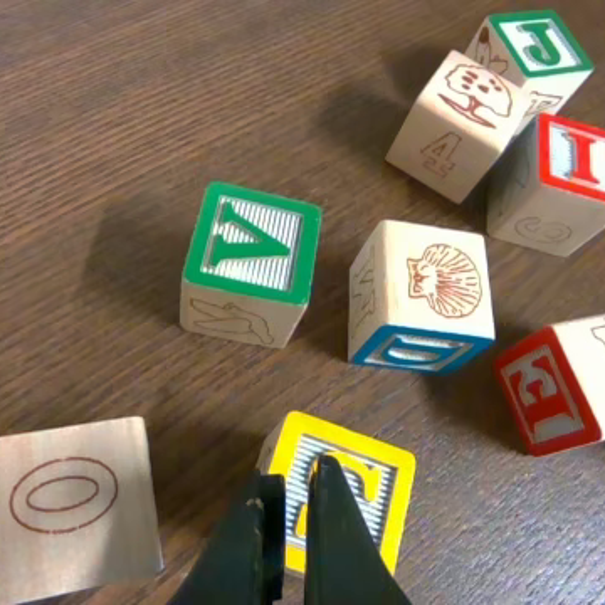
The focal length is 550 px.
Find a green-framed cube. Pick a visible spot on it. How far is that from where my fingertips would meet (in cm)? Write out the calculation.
Where the fingertips would meet: at (269, 496), depth ~ 9.5 cm
Green-framed cube: at (247, 261), depth ~ 13.3 cm
Forward = object depth - fingertip depth = 13.3 - 9.5 = 3.8 cm
Right of the fingertips ~ -0.5 cm
Down from the fingertips ~ -4.4 cm
Straight-line distance = sqrt(forward**2 + right**2 + down**2) = sqrt(3.8**2 + (-0.5)**2 + (-4.4)**2) = 5.8 cm
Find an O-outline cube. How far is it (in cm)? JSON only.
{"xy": [69, 501], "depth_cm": 10.4}
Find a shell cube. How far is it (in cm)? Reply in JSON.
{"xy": [420, 294], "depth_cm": 13.6}
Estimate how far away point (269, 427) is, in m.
0.147
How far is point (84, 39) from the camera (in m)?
0.194
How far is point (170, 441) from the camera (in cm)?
14.2
